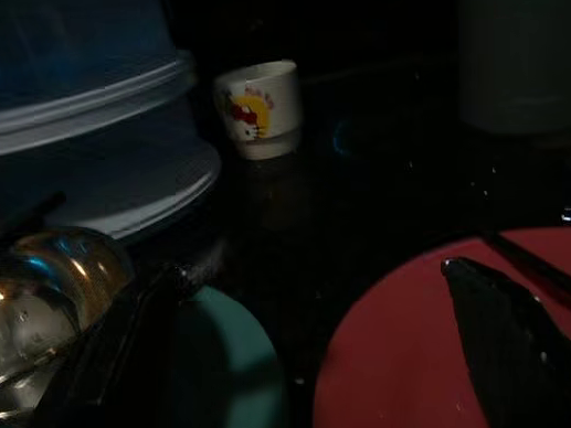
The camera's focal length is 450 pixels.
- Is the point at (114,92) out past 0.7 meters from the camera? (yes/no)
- No.
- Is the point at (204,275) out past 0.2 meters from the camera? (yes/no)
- Yes.
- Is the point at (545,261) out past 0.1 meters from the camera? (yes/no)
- Yes.
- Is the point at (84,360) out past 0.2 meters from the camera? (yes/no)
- No.
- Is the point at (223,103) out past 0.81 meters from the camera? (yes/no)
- No.
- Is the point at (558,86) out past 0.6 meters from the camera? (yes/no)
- No.
